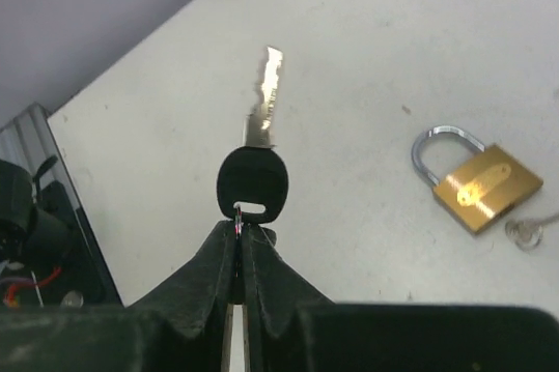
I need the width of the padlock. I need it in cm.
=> 6.7
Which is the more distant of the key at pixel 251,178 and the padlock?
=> padlock
